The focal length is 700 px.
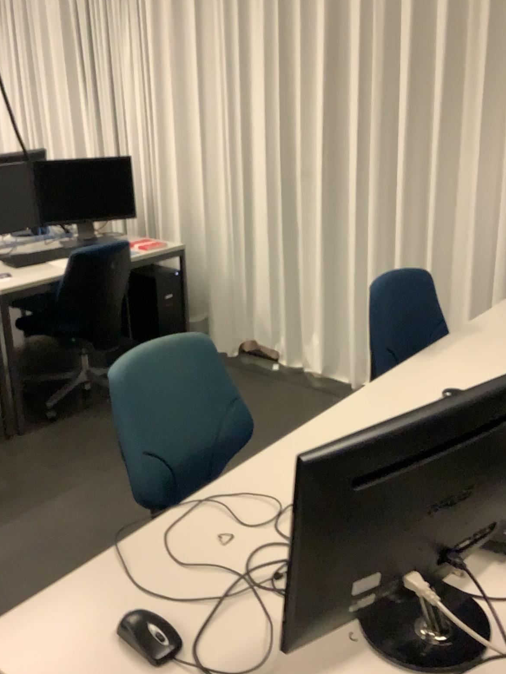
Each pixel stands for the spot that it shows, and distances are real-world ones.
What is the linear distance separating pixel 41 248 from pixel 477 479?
3185 mm

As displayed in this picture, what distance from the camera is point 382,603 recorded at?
1.10 meters

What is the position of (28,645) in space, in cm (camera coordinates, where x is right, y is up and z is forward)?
(-34, -47, 108)

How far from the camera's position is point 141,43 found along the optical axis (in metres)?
4.08

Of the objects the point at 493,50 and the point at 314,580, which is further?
the point at 493,50

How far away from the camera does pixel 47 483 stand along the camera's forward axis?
9.66 ft

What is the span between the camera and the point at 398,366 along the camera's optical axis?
7.37 feet

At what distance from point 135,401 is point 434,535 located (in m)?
0.82

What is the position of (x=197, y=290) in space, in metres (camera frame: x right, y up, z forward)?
(-0.35, 0.29, 4.35)

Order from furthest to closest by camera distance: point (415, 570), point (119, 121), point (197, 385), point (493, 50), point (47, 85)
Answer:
point (47, 85) > point (119, 121) > point (493, 50) > point (197, 385) > point (415, 570)

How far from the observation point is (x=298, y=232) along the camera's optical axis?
147 inches

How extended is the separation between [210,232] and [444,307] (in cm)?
151

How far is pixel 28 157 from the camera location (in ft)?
12.8

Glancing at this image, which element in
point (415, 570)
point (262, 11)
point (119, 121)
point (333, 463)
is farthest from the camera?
point (119, 121)

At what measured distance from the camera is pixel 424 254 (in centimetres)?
328

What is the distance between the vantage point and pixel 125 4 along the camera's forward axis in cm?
406

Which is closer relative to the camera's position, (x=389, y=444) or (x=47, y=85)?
(x=389, y=444)

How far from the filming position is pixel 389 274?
2330 mm

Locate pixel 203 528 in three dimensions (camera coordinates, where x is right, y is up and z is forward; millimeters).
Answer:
(-94, -366, 1354)

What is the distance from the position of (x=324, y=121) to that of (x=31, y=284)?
1.63 meters

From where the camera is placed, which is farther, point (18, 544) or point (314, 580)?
point (18, 544)

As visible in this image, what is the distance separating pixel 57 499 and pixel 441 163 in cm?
218

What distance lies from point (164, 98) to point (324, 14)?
1.19 meters
